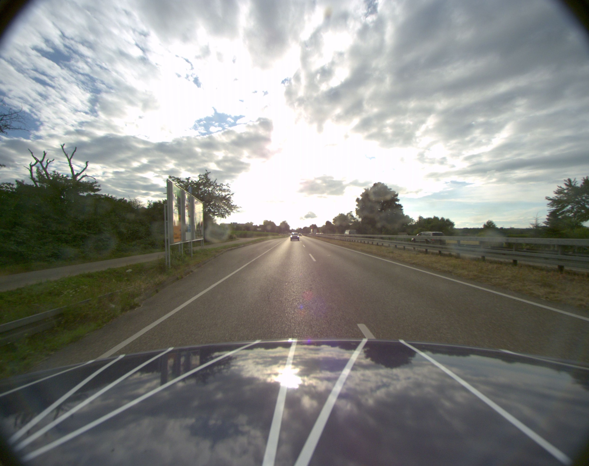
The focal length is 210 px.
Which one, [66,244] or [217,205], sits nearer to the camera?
[66,244]

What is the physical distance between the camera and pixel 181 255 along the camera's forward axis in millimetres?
10882

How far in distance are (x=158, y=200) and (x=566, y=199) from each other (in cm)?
7570

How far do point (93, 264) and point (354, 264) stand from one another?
13.9 metres

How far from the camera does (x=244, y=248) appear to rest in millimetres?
22456

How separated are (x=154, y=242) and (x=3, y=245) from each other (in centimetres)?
853

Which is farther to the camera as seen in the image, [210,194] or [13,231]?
[210,194]

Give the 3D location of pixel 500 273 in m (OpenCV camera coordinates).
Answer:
(7.16, 1.32, 7.24)

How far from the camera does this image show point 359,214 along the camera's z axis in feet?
167

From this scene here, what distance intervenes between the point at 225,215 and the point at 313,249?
62.4 feet

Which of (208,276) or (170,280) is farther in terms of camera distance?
(208,276)

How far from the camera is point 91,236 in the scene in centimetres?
1315

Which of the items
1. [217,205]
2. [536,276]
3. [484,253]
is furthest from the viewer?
[217,205]

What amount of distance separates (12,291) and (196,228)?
8587 millimetres

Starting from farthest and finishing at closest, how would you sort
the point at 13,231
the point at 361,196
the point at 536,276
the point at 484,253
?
the point at 361,196
the point at 13,231
the point at 484,253
the point at 536,276

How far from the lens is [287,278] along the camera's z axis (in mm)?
7648

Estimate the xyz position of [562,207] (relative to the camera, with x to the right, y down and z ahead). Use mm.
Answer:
(57856, -5970, 44774)

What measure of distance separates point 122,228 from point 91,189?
351 centimetres

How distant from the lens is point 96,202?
1702cm

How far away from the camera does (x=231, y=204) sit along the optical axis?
108 ft

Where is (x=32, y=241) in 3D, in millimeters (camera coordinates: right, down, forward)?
(-13748, 330, 10818)

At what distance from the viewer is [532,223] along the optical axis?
24.5 meters

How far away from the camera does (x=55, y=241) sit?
11734mm
